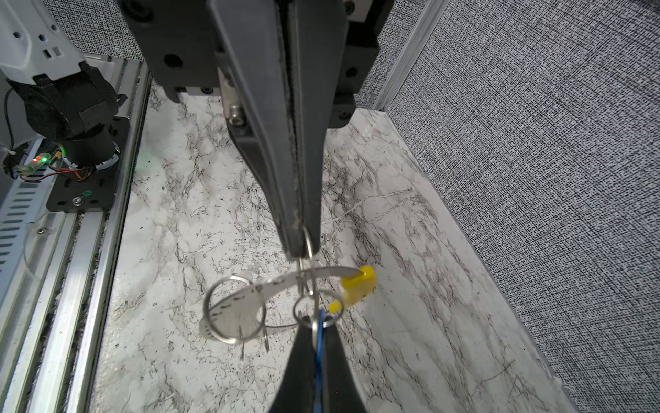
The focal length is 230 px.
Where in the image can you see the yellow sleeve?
[358, 286]

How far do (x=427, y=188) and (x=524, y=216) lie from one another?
0.22 metres

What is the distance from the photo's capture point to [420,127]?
2.457 feet

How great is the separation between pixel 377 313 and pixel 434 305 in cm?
12.9

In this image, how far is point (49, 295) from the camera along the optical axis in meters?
0.28

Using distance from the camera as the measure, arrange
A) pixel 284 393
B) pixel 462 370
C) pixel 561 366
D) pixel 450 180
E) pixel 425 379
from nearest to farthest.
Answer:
pixel 284 393, pixel 425 379, pixel 462 370, pixel 561 366, pixel 450 180

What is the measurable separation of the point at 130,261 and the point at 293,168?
37.1 cm

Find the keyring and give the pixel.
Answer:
(272,287)

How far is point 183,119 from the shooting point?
50.7 cm

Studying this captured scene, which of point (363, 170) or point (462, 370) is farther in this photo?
point (363, 170)

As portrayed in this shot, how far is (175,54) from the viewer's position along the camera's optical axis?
0.296ft

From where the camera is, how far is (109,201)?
353mm

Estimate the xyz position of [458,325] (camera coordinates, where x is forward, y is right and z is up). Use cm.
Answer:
(43.5, 26.1, -22.5)

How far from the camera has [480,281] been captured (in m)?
0.52

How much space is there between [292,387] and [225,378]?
11.83 inches

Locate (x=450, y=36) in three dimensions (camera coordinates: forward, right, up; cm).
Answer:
(64.9, 36.7, 42.4)

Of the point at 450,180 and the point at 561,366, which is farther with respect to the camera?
the point at 450,180

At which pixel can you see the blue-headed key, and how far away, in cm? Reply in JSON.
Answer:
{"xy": [319, 343], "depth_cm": 7.7}

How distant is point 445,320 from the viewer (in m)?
0.43

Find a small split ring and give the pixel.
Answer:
(308, 241)

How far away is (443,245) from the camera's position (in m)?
0.55
